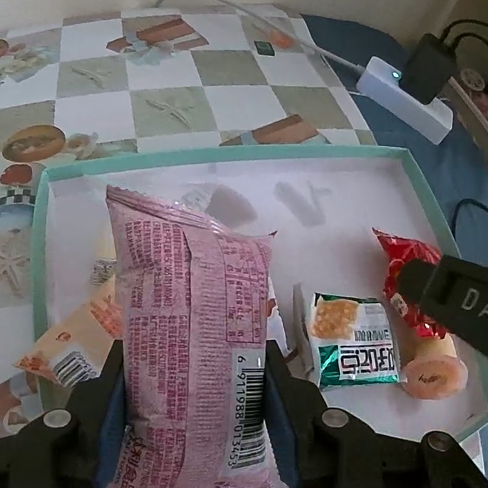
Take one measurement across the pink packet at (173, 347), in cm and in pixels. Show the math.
Actual span ≈ 3.8 cm
Opposite edges: (124, 347), (263, 348)
Span in pixels = √((263 − 124)² + (348 − 347)²) = 139 px
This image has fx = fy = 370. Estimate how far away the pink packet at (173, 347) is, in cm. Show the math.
Distance from the camera = focal length × actual span ÷ span in pixels = 370 × 3.8 ÷ 139 = 10.1 cm
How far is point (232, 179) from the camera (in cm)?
25.9
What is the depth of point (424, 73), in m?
0.276
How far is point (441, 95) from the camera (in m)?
0.366
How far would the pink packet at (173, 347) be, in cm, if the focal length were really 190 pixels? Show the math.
Distance from the camera = focal length × actual span ÷ span in pixels = 190 × 3.8 ÷ 139 = 5.2 cm
